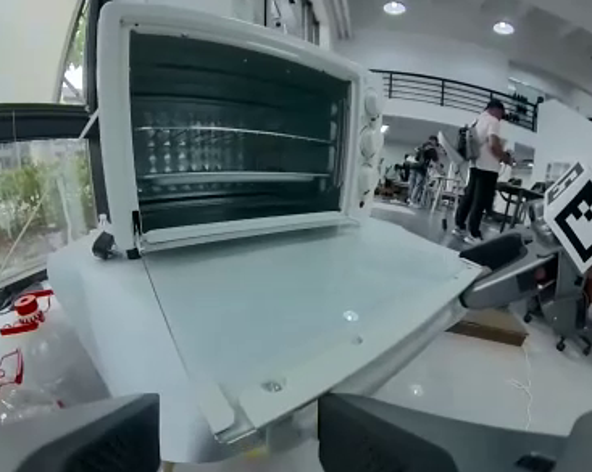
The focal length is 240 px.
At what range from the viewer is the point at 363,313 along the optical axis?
14.7cm

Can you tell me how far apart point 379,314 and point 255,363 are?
3.31 inches

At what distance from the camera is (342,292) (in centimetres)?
16.3

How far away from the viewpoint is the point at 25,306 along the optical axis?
1.154ft

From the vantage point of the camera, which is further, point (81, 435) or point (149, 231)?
point (149, 231)

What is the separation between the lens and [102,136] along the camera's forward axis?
17.5 cm

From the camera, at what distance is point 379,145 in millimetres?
418

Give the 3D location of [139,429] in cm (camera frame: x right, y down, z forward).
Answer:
(-4.9, 6.3, 5.3)

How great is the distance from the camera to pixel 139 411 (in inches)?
2.21

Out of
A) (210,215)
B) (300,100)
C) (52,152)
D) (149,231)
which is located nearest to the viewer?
(149,231)

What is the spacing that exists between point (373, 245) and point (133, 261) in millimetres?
267

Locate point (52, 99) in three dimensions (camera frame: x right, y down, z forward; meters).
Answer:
(-1.043, -0.690, 0.719)

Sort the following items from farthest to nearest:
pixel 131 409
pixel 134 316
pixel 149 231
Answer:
pixel 149 231, pixel 134 316, pixel 131 409

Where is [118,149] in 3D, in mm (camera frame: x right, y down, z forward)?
(-160, -88, 188)

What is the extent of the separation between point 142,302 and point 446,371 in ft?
4.779

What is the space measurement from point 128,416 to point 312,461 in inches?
35.12

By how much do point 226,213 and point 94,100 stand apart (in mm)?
1149

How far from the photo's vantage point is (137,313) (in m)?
0.123

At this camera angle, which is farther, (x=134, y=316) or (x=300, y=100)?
(x=300, y=100)

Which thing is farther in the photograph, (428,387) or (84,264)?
(428,387)

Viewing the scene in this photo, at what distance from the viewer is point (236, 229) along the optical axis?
0.921 feet

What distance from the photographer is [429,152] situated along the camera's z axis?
456.0 centimetres

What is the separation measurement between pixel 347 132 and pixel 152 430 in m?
0.434
